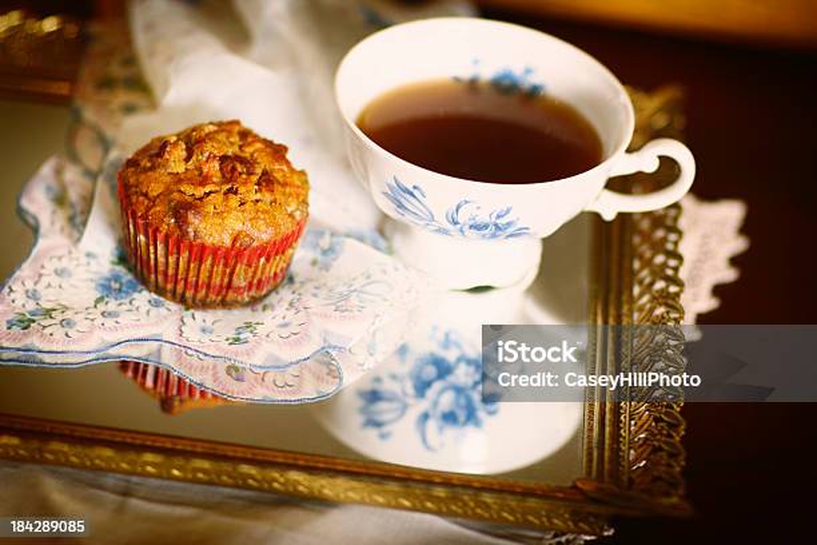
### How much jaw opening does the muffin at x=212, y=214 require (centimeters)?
About 6.4 cm.

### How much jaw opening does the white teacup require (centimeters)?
About 9.9 cm.

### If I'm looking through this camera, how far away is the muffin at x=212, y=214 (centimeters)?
That's 45.4 cm.

